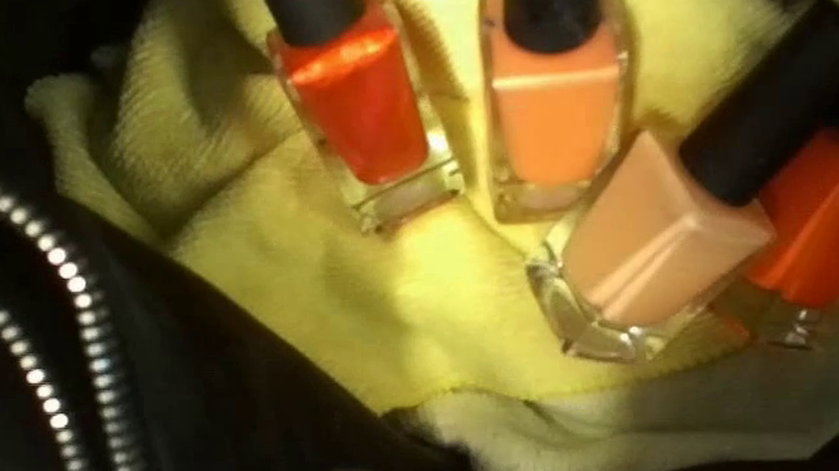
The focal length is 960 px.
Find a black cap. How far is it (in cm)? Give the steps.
Position in the image: (774, 110)
Edge pixels: (749, 73), (813, 134)
Apparent size = sqrt((813 - 749)^2 + (134 - 73)^2) = 88 px
True size ≈ 1.7 cm
Depth = focal length * true size / apparent size = 960 * 1.7 / 88 = 18.5 cm
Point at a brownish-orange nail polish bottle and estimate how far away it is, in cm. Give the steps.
Position in the image: (662, 234)
Edge pixels: (657, 134), (769, 241)
Apparent size = sqrt((769 - 657)^2 + (241 - 134)^2) = 155 px
True size ≈ 3.1 cm
Depth = focal length * true size / apparent size = 960 * 3.1 / 155 = 19.2 cm
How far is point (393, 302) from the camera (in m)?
0.22
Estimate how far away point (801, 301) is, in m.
0.20
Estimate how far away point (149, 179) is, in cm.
22.1
